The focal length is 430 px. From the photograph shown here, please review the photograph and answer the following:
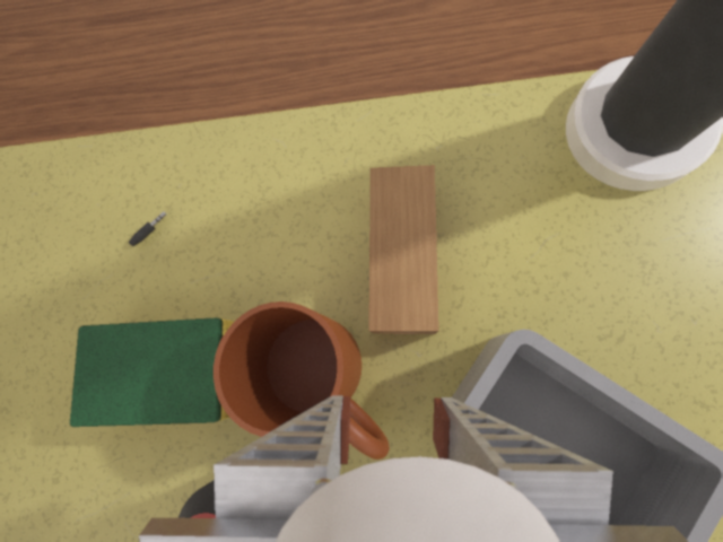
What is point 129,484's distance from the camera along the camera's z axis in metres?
0.29

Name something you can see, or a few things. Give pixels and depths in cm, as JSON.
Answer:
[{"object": "bin", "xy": [601, 431], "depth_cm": 25.8}, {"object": "sponge", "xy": [147, 373], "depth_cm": 26.5}, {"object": "mug", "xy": [290, 372], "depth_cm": 28.7}, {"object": "block", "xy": [403, 251], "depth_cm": 26.5}, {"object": "plug", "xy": [146, 230], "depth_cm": 31.8}]

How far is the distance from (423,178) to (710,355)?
20.7 cm

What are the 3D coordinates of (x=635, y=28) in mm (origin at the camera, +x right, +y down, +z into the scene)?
(663, -586, 1033)

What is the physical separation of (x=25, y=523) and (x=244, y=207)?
0.26 metres

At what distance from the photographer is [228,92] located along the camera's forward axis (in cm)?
113.6

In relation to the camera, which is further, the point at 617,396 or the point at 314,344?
the point at 314,344

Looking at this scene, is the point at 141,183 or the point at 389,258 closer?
the point at 389,258

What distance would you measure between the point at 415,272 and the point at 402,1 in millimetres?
1124

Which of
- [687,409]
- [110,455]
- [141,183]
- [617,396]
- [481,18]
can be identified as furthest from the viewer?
[481,18]

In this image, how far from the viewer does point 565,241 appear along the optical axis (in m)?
0.29

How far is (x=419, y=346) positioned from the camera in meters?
0.28

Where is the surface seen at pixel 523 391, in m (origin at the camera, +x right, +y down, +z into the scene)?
(0.102, 0.075, 0.268)

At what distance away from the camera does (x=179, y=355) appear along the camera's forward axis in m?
0.27

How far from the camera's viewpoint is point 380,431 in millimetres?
246

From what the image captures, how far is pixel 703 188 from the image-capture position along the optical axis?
0.927 ft

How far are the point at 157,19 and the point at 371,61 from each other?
0.64m

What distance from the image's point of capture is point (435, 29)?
1.10 metres
